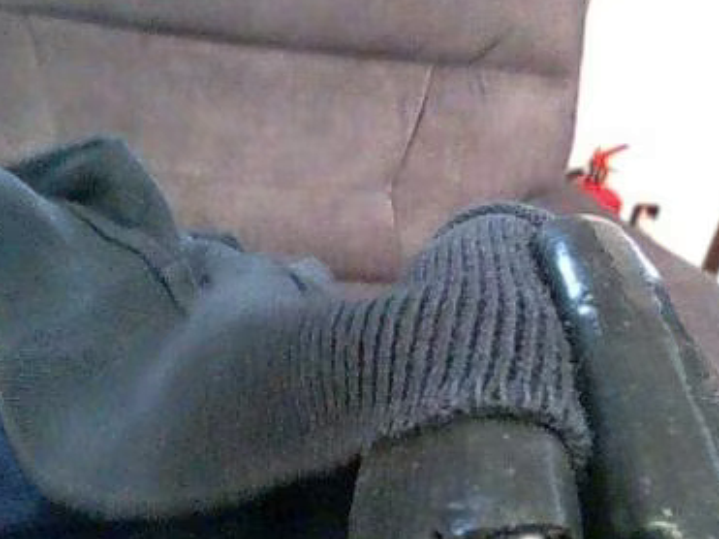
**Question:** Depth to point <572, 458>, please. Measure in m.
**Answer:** 0.06

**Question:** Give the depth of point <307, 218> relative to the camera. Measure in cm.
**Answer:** 103

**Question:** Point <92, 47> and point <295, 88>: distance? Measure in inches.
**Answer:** 10

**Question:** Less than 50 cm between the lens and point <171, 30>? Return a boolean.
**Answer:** False

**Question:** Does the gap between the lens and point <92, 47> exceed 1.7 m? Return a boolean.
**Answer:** False

